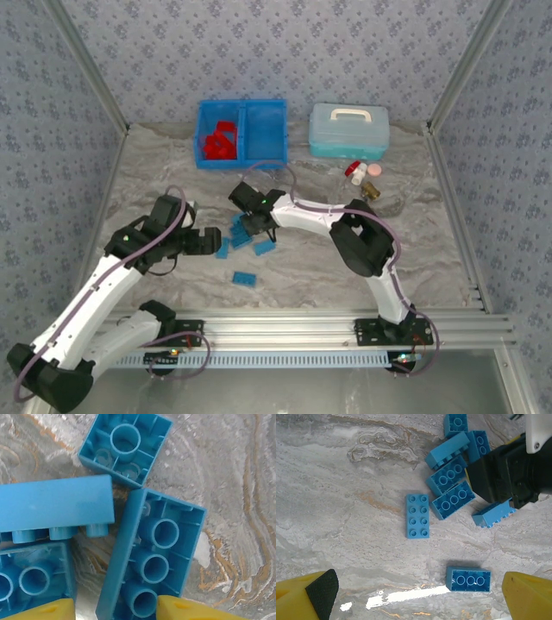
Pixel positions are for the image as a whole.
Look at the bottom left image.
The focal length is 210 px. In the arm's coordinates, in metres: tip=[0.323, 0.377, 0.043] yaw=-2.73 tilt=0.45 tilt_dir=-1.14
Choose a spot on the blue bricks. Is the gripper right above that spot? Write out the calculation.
Blue bricks: at (33, 511)
Where the gripper would land: (115, 607)
Error right in the picture ~ -0.033 m
Error up in the picture ~ 0.043 m
Picture right, in the arm's axes = (cos(yaw), sin(yaw)) = (cos(-2.73), sin(-2.73)) = (-0.916, -0.400)
Picture up, in the arm's axes = (-sin(yaw), cos(yaw)) = (0.400, -0.916)
Move = error right * picture right + error up * picture up = -0.033 * (-0.916, -0.400) + 0.043 * (0.400, -0.916) = (0.047, -0.026) m
Target = tip + move = (0.323, 0.377) + (0.047, -0.026) = (0.370, 0.351) m
Length of the move = sqrt(0.047**2 + (-0.026)**2) = 0.054 m
Lined up (within 0.02 m)? 0.054 >= 0.02, so no
